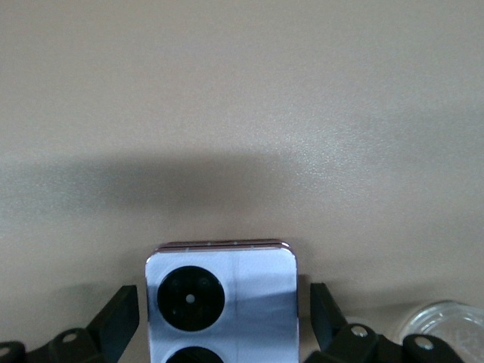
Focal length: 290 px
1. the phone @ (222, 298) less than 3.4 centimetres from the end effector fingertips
yes
